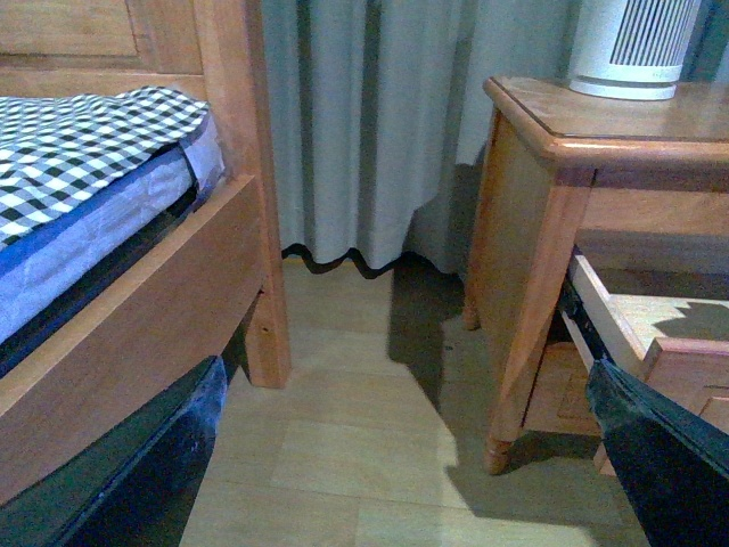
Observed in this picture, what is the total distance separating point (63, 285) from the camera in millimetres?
300

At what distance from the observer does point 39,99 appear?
1.671ft

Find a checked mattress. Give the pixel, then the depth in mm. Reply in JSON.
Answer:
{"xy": [80, 137], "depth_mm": 365}

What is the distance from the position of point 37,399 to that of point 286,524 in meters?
0.427

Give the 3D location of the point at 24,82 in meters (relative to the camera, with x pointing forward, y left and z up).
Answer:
(0.543, 0.409, 0.238)

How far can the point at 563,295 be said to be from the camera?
18.61 inches

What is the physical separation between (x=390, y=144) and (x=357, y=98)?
113 millimetres

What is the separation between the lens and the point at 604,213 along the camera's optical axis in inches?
16.95

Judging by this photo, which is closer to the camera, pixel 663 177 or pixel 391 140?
pixel 663 177

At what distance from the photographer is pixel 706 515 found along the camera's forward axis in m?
0.071

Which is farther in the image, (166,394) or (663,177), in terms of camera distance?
(663,177)

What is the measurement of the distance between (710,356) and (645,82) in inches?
16.33

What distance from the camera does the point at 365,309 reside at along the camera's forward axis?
101.0cm

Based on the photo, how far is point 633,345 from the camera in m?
0.332

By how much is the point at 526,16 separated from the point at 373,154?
1.216 ft

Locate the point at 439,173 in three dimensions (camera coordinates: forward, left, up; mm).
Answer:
(1004, -166, 235)

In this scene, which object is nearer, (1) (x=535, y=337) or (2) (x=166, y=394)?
(2) (x=166, y=394)

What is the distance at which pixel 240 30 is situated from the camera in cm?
47.3
